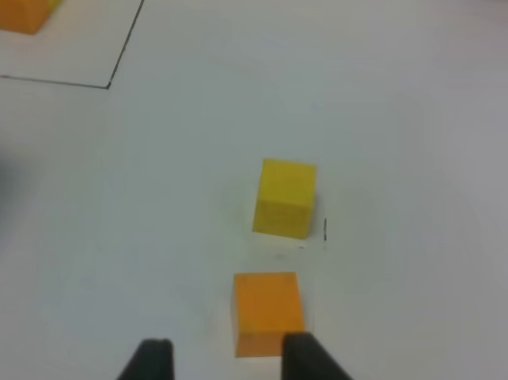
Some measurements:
Comparing the yellow cube near x=285, y=197 and the orange cube near x=268, y=312, the more distant object is the yellow cube.
